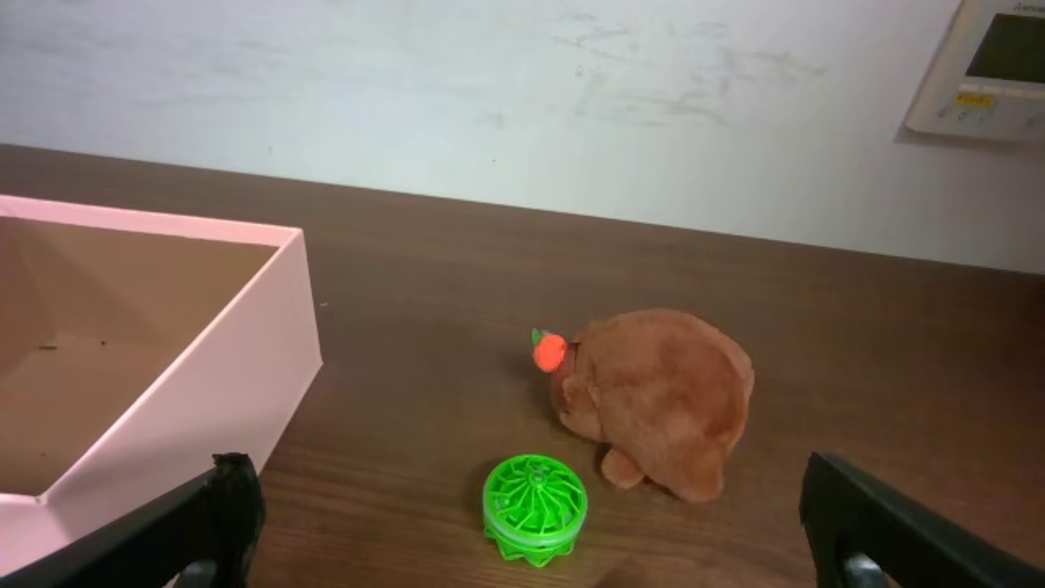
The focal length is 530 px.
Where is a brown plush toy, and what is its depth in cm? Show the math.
Position in the image: (650, 373)
Edges: (619, 485), (653, 310)
Size in the image = √((653 - 619)² + (485 - 310)²) = 178 px
True size ≈ 10.0 cm
Distance from the camera = focal length × true size / size in the image = 530 × 10.0 / 178 = 29.8 cm
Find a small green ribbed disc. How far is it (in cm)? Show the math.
Position in the image: (534, 497)
Edges: (521, 557), (545, 457)
Size in the image = √((545 - 521)² + (557 - 457)²) = 103 px
True size ≈ 5.0 cm
Distance from the camera = focal length × true size / size in the image = 530 × 5.0 / 103 = 25.7 cm
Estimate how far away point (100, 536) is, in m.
0.065
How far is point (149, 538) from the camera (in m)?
0.068
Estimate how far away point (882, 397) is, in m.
0.390
